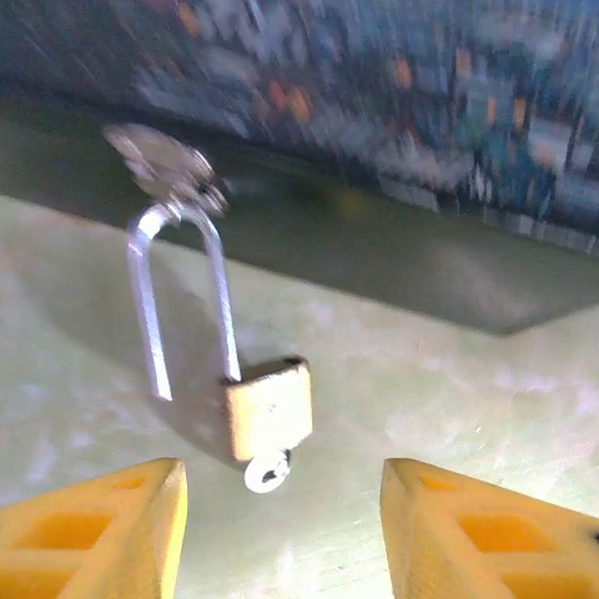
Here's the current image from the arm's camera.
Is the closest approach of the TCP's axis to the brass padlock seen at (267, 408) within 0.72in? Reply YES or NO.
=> NO
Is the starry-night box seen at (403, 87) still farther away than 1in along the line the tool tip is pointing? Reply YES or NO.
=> YES
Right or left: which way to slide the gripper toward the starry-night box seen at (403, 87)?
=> right
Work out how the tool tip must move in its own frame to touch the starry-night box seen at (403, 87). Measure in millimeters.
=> 25 to the right, then 61 up, then 43 forward
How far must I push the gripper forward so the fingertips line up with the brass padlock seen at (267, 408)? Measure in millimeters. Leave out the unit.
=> 47
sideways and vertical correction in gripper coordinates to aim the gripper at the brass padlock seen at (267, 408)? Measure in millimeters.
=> 5 to the left, then 31 down
